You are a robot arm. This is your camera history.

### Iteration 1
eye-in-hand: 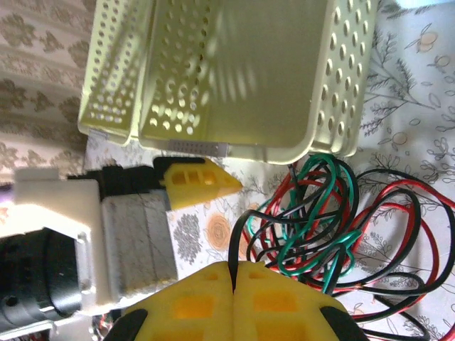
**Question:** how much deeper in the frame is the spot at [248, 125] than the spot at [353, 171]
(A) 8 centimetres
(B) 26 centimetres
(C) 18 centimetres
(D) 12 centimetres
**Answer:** (A)

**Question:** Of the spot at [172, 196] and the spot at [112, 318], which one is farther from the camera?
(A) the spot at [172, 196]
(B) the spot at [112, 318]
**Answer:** (B)

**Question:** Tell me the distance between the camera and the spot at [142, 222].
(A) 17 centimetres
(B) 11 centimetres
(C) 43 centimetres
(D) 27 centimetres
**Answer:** (B)


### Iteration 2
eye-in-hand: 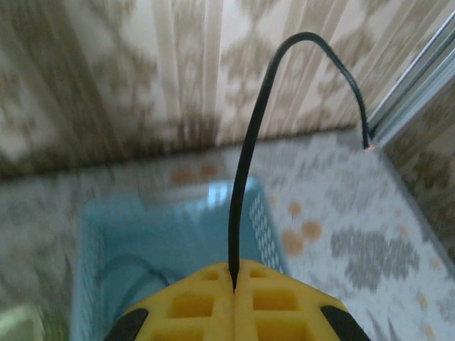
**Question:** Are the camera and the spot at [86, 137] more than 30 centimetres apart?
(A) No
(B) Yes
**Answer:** (B)

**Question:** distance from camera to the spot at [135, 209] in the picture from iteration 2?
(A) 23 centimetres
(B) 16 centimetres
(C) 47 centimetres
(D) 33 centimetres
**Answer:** (D)


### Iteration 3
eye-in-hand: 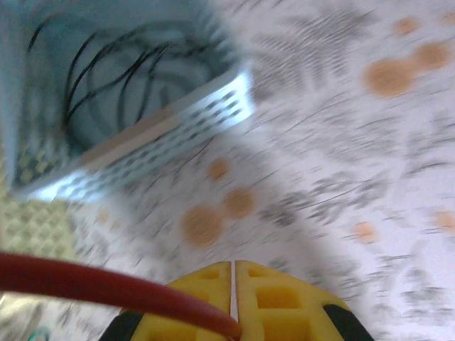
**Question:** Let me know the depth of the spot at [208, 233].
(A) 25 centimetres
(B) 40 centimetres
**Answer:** (A)

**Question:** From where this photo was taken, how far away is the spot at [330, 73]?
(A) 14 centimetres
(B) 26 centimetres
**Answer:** (B)

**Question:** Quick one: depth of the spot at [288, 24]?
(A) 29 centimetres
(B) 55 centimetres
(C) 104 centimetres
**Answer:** (A)

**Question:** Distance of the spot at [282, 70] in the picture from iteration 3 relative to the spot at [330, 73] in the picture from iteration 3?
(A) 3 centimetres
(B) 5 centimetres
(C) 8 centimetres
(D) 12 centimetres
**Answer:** (B)

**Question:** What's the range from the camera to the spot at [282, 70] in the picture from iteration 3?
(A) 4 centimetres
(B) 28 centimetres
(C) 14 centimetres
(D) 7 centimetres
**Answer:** (B)

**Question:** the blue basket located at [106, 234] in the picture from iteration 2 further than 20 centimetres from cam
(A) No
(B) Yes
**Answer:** (B)

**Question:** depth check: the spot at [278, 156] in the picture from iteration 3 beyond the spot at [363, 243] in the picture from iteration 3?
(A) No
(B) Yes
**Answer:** (B)

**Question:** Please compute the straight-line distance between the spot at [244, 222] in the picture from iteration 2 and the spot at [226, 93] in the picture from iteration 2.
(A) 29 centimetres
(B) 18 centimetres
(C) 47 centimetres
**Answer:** (B)

